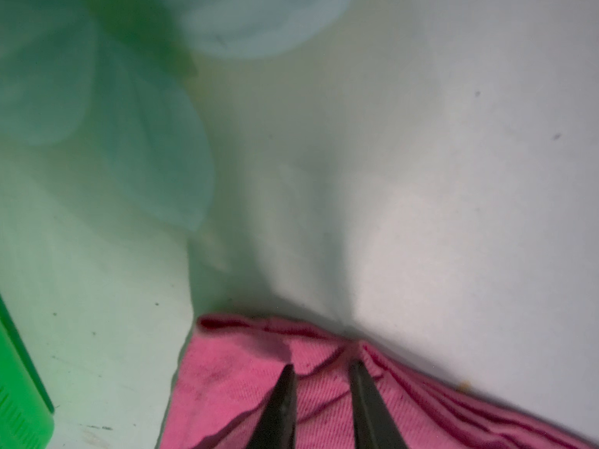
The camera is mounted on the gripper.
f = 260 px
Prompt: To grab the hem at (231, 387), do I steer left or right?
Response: Left.

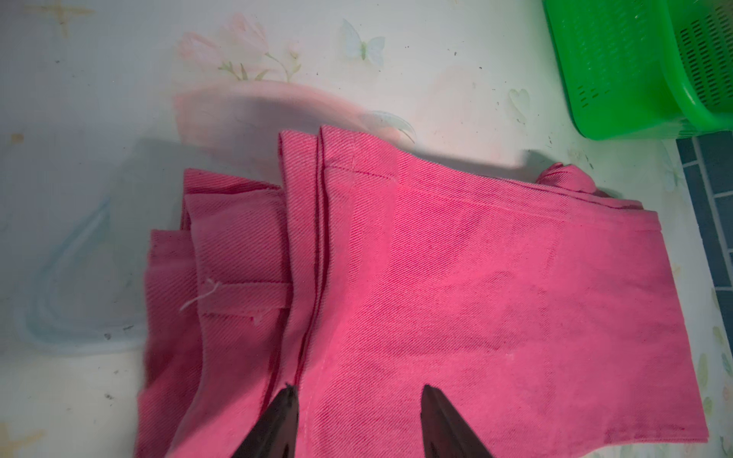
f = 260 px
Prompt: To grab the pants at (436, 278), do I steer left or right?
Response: Right.

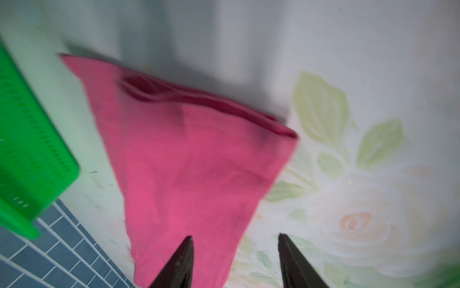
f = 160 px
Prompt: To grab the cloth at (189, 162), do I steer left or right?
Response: Left.

